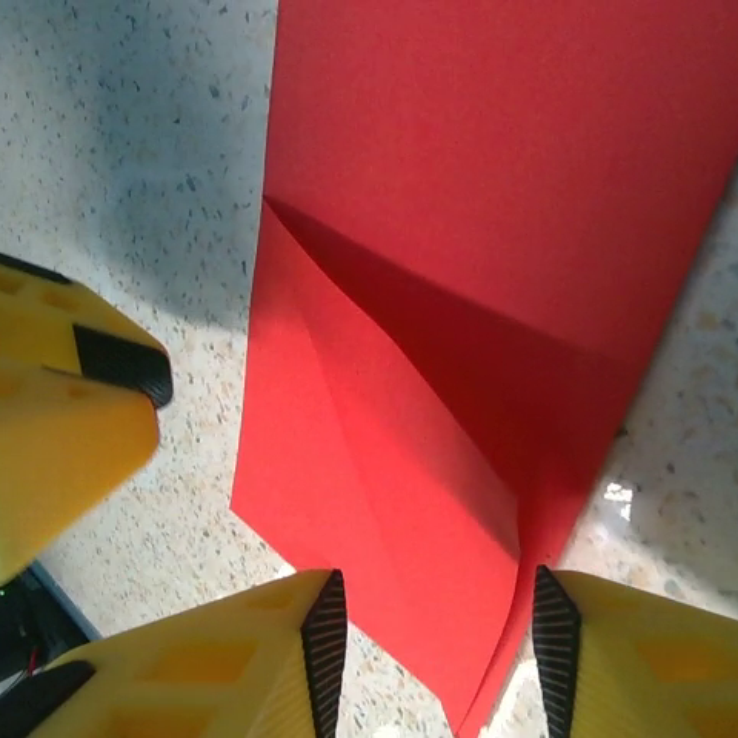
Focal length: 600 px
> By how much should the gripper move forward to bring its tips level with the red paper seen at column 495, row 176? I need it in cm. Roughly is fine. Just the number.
4
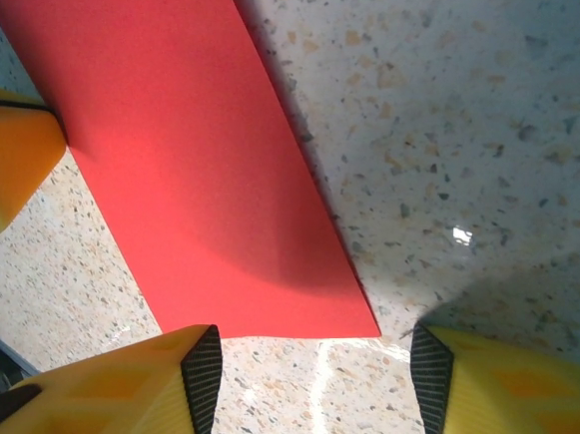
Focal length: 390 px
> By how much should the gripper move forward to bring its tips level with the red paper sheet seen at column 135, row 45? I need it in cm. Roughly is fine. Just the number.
4
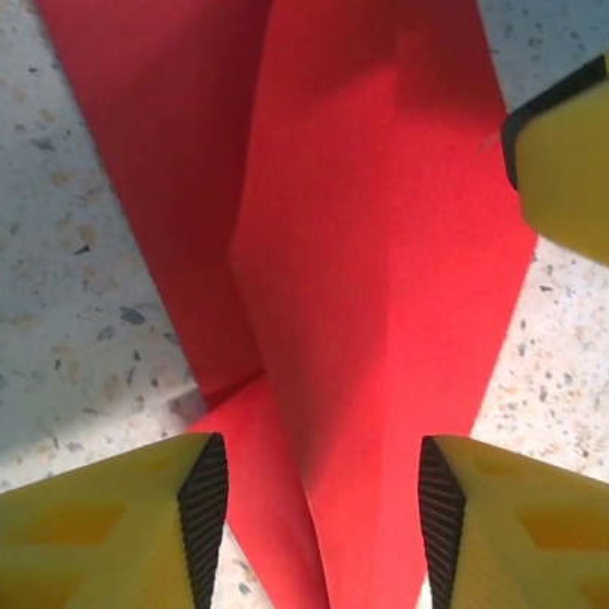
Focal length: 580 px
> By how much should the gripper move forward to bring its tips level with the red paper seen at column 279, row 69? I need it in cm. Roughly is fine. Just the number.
6
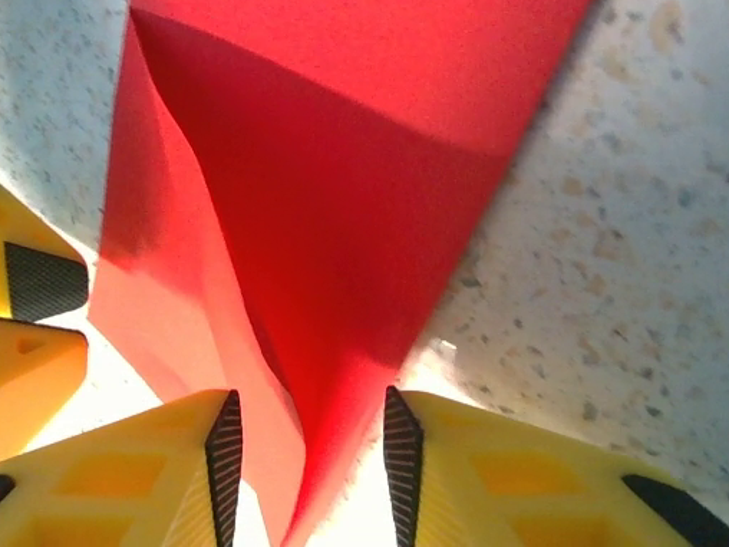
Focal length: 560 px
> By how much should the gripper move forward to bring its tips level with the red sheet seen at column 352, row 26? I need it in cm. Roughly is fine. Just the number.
3
